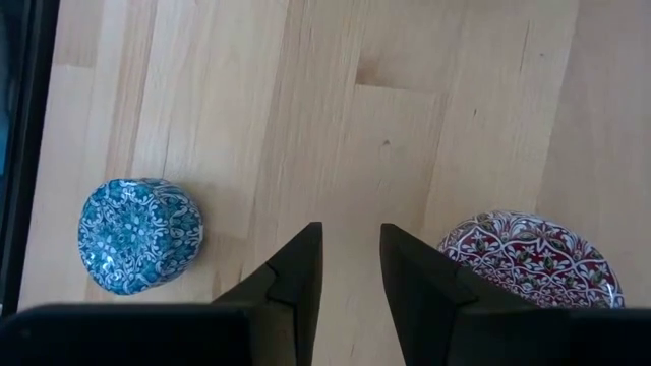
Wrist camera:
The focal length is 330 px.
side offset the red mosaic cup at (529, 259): 0.059 metres to the right
